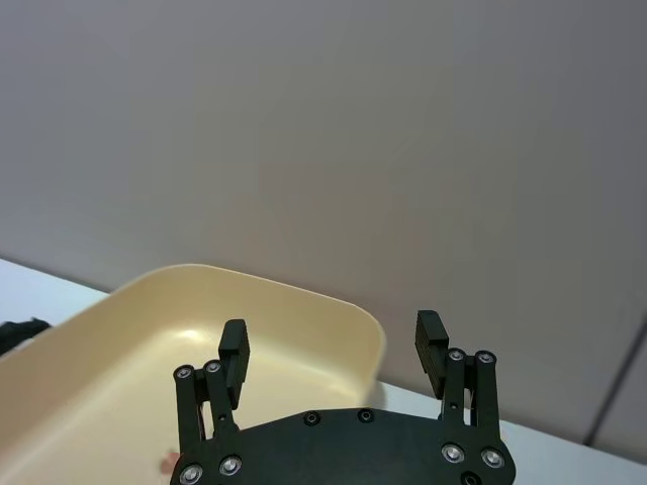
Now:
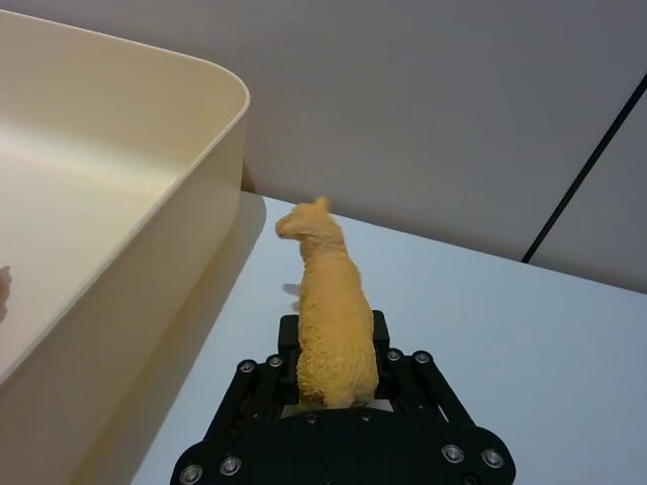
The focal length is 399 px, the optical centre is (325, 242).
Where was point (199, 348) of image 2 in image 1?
out of view
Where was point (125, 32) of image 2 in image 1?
[291, 281]
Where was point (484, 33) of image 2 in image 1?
[520, 297]
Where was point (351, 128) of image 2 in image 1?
hidden
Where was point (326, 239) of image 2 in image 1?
hidden
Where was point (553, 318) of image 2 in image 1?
out of view
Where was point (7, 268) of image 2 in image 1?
hidden
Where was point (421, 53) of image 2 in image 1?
[479, 304]
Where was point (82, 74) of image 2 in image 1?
[263, 305]
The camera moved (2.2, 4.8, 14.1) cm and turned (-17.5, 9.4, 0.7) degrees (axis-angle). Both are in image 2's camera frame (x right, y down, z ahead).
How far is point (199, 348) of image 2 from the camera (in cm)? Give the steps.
Same point in image 1: out of view, so can't triangulate
Estimated depth ≈ 18.9 cm
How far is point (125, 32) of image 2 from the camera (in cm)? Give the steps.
Same point in image 1: (291, 281)
Lens distortion: small
With the camera's turn undone = (291, 281) rotated by (17.5, -9.4, -0.7) degrees = (222, 158)
Parallax in y = 158 - 32 = 126 px
Pixels from centre = 158 - 242 = -84 px
Depth = (focal length × move down - pixels from centre × move ahead) / parallax = (399 × 4.8 - (-84) × 14.1) / 126 = (1915.2 - (-1184.4)) / 126 = 3099.6 / 126 = 24.6 cm
